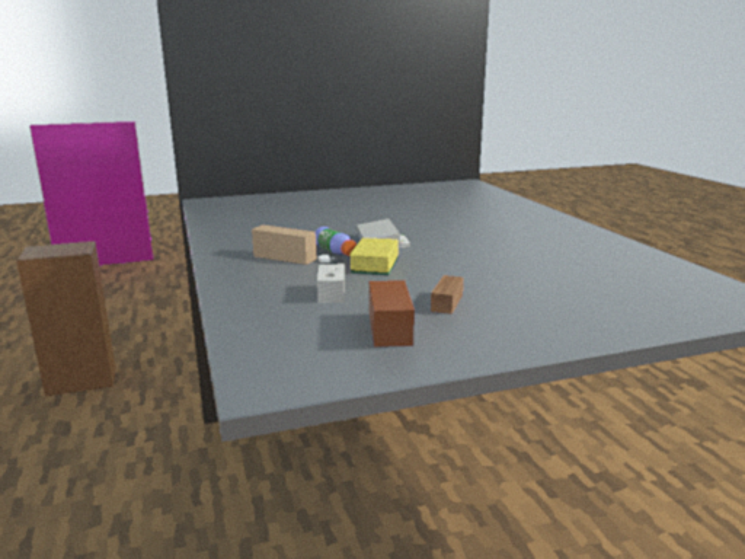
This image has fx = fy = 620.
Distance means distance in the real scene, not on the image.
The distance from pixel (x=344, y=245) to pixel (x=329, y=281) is 8.7 in.
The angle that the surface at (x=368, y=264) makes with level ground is 90 degrees.
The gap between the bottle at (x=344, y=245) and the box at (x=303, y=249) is 1.4 in.
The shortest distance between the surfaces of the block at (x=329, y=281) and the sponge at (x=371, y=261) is 2.5 in.
